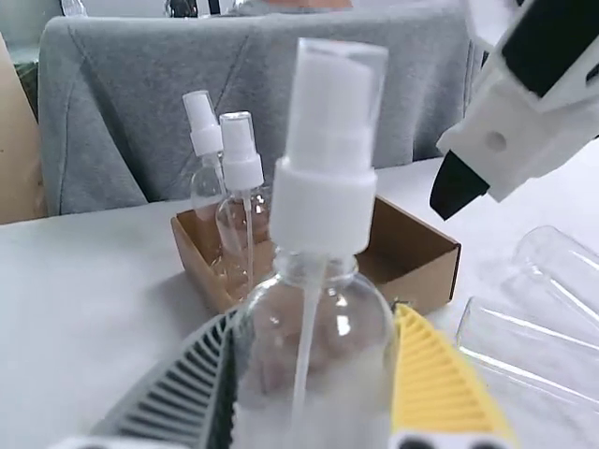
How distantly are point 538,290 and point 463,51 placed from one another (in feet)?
0.728

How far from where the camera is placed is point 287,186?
11.1 cm

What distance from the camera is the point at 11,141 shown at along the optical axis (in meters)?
0.923

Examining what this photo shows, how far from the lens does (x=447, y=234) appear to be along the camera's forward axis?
13.98 inches

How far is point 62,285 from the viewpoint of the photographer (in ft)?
1.185

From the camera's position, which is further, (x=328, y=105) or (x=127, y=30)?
(x=127, y=30)

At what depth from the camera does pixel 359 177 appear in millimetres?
111

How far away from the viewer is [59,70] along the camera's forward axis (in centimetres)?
34.0

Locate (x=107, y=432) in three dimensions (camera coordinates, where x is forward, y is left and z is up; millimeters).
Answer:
(94, 43, -46)

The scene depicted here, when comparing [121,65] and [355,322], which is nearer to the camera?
[355,322]

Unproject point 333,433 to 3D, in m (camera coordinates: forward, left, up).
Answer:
(0.125, -0.010, -0.061)

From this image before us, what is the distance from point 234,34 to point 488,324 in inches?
11.75

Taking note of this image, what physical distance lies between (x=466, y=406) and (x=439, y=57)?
1.151 ft

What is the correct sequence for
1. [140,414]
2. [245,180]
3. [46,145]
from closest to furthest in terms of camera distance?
[140,414], [245,180], [46,145]

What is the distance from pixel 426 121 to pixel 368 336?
346 mm

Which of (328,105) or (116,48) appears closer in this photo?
(328,105)

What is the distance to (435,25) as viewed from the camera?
0.365 m

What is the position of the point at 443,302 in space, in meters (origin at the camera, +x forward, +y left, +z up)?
(0.295, -0.099, -0.053)

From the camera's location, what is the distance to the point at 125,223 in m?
0.431

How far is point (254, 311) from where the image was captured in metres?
0.131

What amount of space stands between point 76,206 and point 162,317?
0.644 ft

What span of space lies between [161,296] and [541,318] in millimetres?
269

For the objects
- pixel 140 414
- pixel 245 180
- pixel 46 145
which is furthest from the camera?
pixel 46 145
